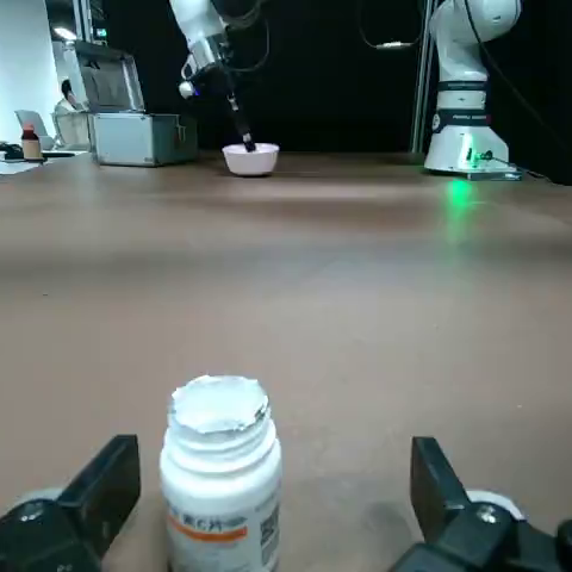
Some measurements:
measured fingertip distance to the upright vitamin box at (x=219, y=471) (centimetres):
4
